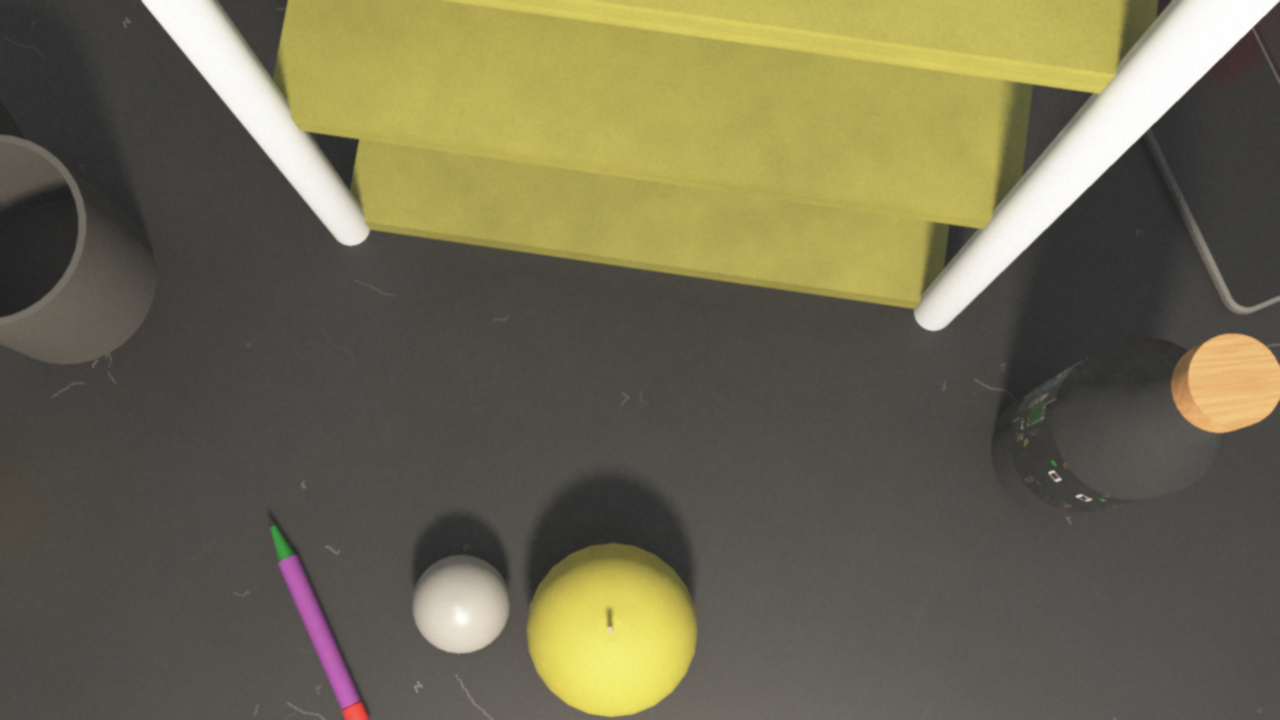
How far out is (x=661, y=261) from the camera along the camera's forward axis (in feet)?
2.458

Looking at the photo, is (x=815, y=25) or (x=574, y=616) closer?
(x=815, y=25)

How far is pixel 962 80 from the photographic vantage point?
23.55 inches

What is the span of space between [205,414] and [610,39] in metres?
0.283

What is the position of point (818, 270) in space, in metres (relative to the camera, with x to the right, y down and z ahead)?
(0.082, -0.041, 0.748)

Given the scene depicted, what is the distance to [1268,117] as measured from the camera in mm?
767

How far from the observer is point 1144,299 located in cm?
76.2

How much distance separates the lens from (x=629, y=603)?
67.5cm

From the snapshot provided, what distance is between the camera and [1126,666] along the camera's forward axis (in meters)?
0.735

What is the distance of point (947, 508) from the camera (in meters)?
0.747

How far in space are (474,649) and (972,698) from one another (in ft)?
0.735

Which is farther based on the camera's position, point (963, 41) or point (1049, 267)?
point (1049, 267)

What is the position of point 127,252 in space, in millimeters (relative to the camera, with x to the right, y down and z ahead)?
(-227, -48, 723)

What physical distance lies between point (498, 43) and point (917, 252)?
0.795 ft

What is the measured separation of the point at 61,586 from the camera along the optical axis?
743mm

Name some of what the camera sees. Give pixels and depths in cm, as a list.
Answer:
- pen (318, 628): 73.0 cm

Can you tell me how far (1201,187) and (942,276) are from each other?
0.159 m

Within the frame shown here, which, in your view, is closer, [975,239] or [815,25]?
[815,25]
